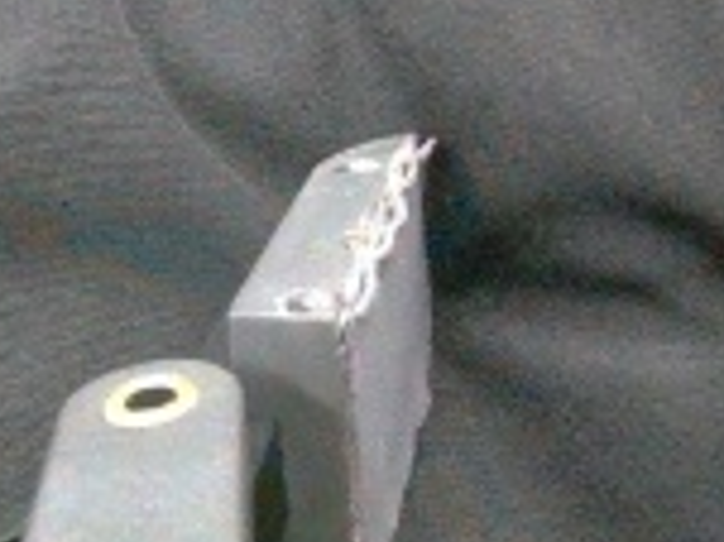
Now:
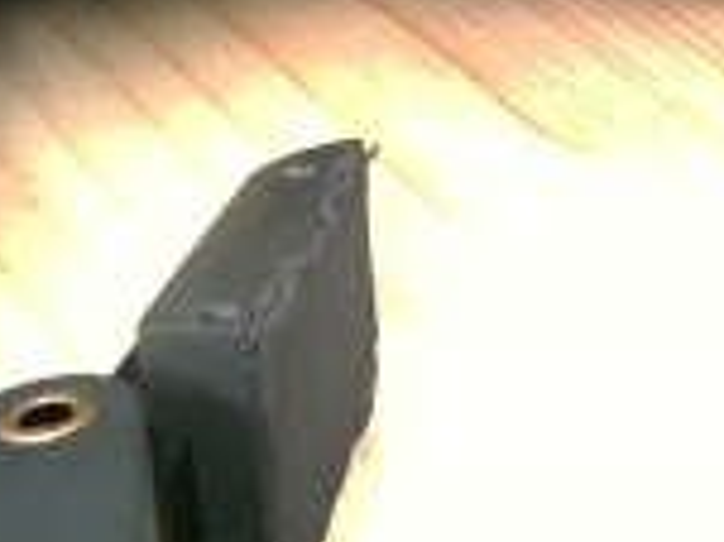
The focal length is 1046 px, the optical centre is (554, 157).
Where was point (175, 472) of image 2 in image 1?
on the gripper
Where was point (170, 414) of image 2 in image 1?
on the gripper
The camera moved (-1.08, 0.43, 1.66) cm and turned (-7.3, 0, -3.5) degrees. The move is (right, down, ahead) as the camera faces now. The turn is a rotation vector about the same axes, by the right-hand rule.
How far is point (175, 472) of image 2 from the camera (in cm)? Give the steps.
Same point in image 1: it moves with the camera, so can't triangulate
Estimated depth ≈ 6.4 cm
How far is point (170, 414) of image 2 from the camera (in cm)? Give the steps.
Same point in image 1: it moves with the camera, so can't triangulate
Estimated depth ≈ 6.3 cm
